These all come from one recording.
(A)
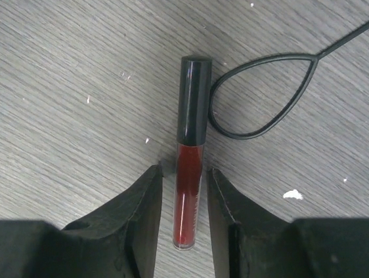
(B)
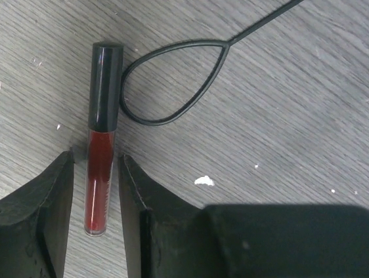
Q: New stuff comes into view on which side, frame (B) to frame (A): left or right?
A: left
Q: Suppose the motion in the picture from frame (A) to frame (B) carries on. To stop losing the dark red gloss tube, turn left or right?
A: left
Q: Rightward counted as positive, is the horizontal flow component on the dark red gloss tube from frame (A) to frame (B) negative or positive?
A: negative
